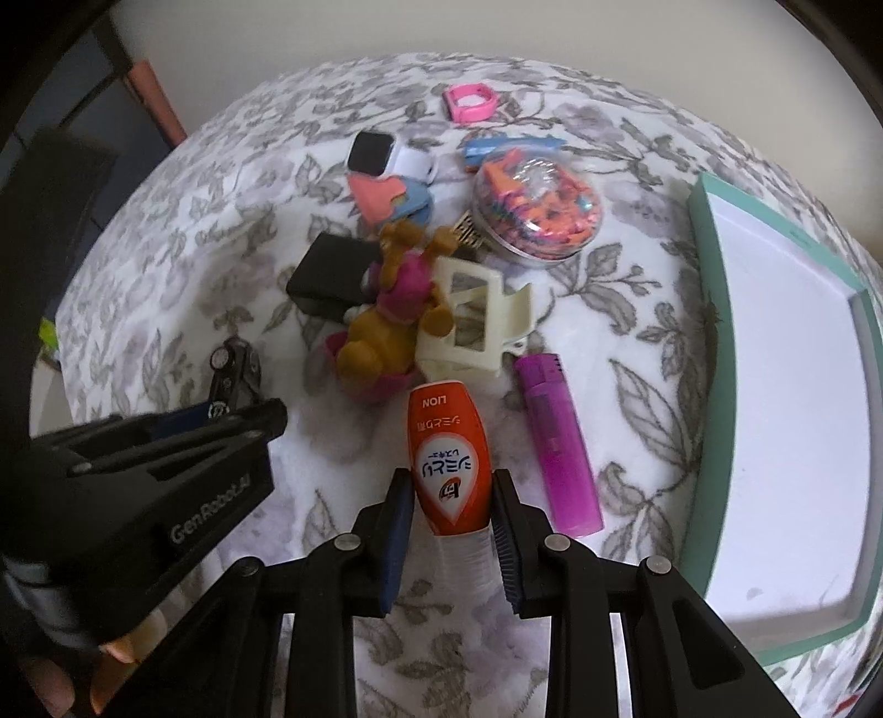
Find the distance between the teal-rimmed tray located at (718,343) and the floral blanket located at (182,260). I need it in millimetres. 395 mm.
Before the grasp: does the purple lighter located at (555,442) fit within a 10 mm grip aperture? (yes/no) No.
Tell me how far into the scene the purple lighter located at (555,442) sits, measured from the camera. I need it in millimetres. 134 mm.
